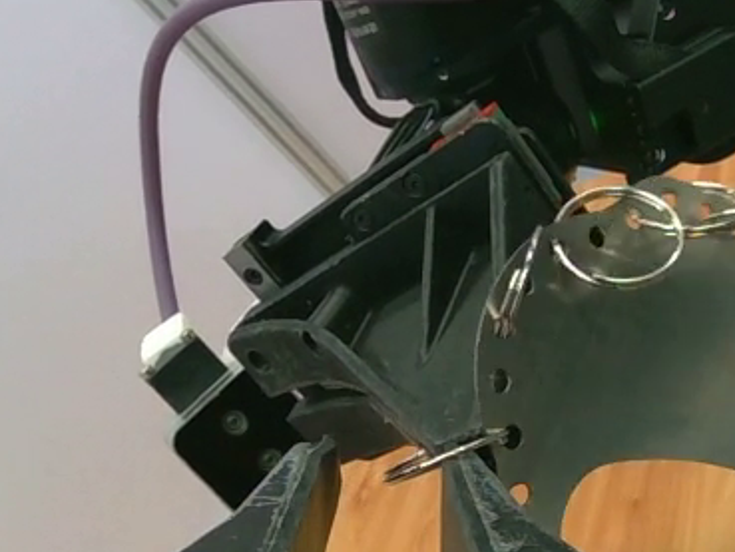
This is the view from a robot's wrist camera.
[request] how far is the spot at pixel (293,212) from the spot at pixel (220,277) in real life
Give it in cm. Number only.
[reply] 15.0
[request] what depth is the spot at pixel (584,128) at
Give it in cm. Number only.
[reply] 30.0
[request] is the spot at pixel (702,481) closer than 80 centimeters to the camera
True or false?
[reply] True.
